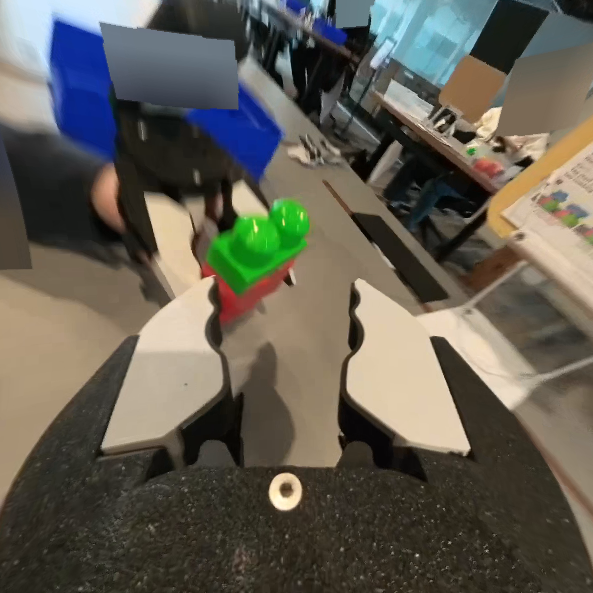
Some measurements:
- How far is the table near x=313, y=328 located from pixel x=139, y=430? A rough figure will do.
- Approximately 0.29 metres
- Compare the depth of pixel x=582, y=480 and pixel x=139, y=430. Which is farther?
- Pixel x=582, y=480
- Which is further off, the table near x=313, y=328 or pixel x=359, y=198?
- Pixel x=359, y=198
- How far is pixel x=189, y=246 from where the picture was taken? A rough figure will do.
- Approximately 0.18 metres
- What's the camera's distance to pixel x=323, y=90? A rough figure will do.
- Approximately 3.17 metres
- Is pixel x=35, y=141 nearer the camera than pixel x=383, y=434 is? Yes or no?
- No
- For the log: distance between pixel x=35, y=141 and pixel x=323, y=90? A rough figure will do.
- Approximately 3.71 metres
